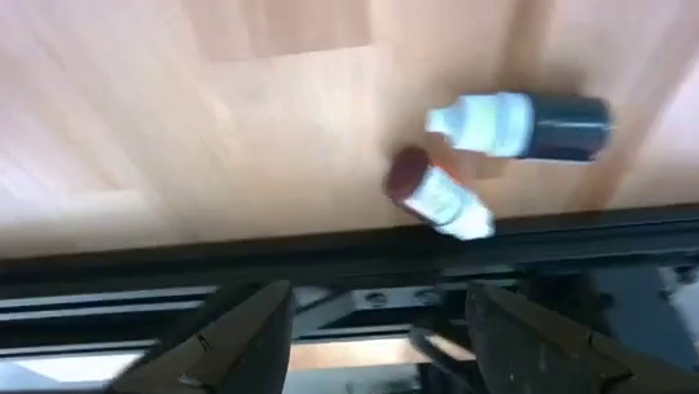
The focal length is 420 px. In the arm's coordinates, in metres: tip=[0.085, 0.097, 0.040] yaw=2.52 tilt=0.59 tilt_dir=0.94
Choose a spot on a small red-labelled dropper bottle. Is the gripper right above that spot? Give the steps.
Small red-labelled dropper bottle: at (423, 189)
Spot straight below the gripper: (382, 156)
Error right in the picture ≈ 0.013 m
Error up in the picture ≈ -0.001 m
Picture right, in the arm's axes = (cos(yaw), sin(yaw)) = (cos(2.52), sin(2.52)) = (-0.813, 0.582)
Picture up, in the arm's axes = (-sin(yaw), cos(yaw)) = (-0.582, -0.813)
Move = error right × picture right + error up × picture up = 0.013 × (-0.813, 0.582) + (-0.001) × (-0.582, -0.813) = (-0.010, 0.008) m
Goal = tip + move = (0.085, 0.097) + (-0.010, 0.008) = (0.075, 0.105) m
Length of the move = √((-0.010)² + 0.008²) = 0.013 m
Lined up (within 0.02 m)? 0.013 < 0.02, so yes
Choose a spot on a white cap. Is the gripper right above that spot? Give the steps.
White cap: at (473, 226)
Spot straight below the gripper: (382, 156)
Error right in the picture ≈ 0.035 m
Error up in the picture ≈ -0.024 m
Picture right, in the arm's axes = (cos(yaw), sin(yaw)) = (cos(2.52), sin(2.52)) = (-0.813, 0.582)
Picture up, in the arm's axes = (-sin(yaw), cos(yaw)) = (-0.582, -0.813)
Move = error right × picture right + error up × picture up = 0.035 × (-0.813, 0.582) + (-0.024) × (-0.582, -0.813) = (-0.014, 0.040) m
Goal = tip + move = (0.085, 0.097) + (-0.014, 0.040) = (0.071, 0.137) m
Length of the move = √((-0.014)² + 0.040²) = 0.042 m
Lined up (within 0.02 m)? 0.042 ≥ 0.02, so no
